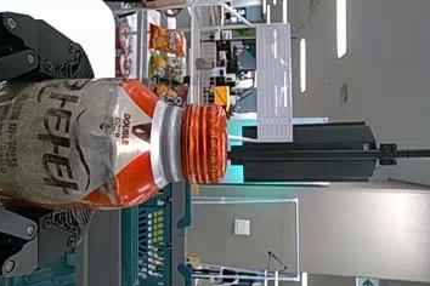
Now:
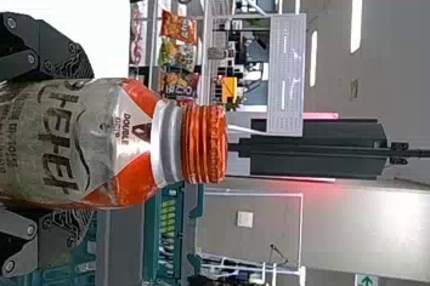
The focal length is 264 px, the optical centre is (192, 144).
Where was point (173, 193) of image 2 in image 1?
[160, 203]
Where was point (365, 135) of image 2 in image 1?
[354, 137]
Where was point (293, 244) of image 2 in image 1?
[291, 250]
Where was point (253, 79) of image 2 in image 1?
[245, 87]
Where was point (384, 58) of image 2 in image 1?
[370, 62]
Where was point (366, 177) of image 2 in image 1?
[358, 179]
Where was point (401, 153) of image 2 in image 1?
[390, 154]
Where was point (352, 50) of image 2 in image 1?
[340, 55]
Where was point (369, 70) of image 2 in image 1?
[357, 74]
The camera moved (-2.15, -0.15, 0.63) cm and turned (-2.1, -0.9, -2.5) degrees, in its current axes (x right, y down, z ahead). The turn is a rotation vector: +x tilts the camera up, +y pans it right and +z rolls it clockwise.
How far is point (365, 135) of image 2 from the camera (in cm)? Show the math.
Match in image 1: (354, 137)
Lens distortion: small
Without the rotation = (354, 137) rotated by (2.1, 0.9, 2.5) degrees = (360, 134)
Disparity in x = 360 - 365 = -5 px, too small to triangulate
Depth ≈ 141.6 cm
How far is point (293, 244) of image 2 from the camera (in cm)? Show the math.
Match in image 1: (291, 250)
Lens distortion: small
Without the rotation = (291, 250) rotated by (2.1, 0.9, 2.5) degrees = (290, 244)
Disparity in x = 290 - 293 = -3 px, too small to triangulate
Depth ≈ 214.4 cm
